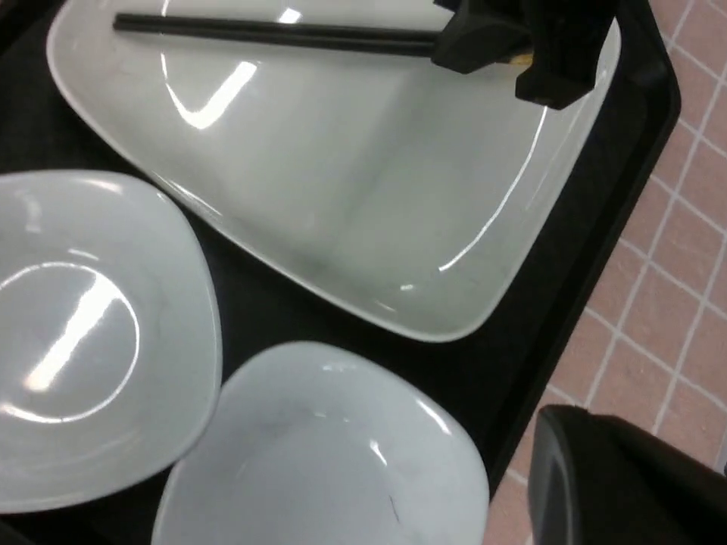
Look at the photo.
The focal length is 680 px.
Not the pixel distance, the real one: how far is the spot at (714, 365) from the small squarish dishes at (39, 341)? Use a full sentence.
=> In the real scene, the spot at (714, 365) and the small squarish dishes at (39, 341) are separated by 34.9cm, point to point.
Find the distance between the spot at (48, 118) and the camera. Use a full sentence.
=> The image puts the spot at (48, 118) at a depth of 30.4cm.
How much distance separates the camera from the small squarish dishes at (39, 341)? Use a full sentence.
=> Seen from the camera, the small squarish dishes at (39, 341) lie at a depth of 27.4cm.
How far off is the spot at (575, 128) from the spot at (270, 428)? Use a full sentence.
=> The real-world distance between the spot at (270, 428) and the spot at (575, 128) is approximately 23.2cm.
